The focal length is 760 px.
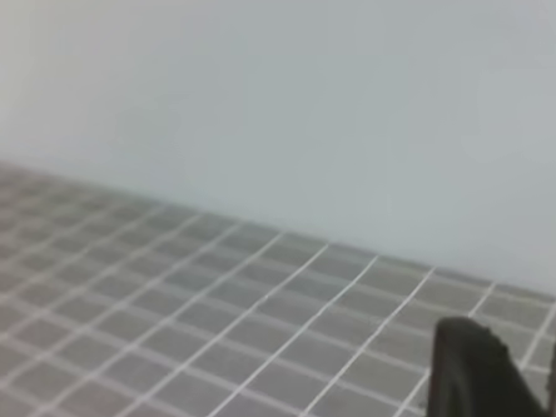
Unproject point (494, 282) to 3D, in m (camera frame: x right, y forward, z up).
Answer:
(0.171, 0.618, -0.059)

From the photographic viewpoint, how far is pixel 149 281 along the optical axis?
0.633m

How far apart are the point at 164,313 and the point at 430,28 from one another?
0.291 metres

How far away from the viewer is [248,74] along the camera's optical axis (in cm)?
67.0

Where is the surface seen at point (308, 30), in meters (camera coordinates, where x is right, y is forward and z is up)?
(0.025, 0.621, 0.144)

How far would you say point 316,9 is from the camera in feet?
2.003

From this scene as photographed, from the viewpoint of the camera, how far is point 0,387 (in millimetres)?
503

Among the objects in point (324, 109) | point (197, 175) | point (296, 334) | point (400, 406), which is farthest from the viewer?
point (197, 175)

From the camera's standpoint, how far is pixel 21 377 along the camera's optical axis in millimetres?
512

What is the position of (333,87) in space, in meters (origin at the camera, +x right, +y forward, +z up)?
(0.045, 0.628, 0.099)

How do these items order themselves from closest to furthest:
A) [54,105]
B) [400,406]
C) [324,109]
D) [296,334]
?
1. [400,406]
2. [296,334]
3. [324,109]
4. [54,105]

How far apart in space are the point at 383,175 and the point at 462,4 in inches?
5.96

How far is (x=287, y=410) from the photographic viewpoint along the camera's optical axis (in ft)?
1.563

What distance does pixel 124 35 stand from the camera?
0.731 m

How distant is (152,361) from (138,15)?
13.59 inches

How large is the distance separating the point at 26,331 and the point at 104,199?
0.829 feet

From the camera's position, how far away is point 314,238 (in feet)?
2.289

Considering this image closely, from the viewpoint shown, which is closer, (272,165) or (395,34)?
(395,34)

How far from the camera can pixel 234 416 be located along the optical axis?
47.2 cm

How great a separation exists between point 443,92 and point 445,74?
13mm

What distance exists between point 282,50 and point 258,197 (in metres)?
0.146

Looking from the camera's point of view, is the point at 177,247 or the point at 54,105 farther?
the point at 54,105
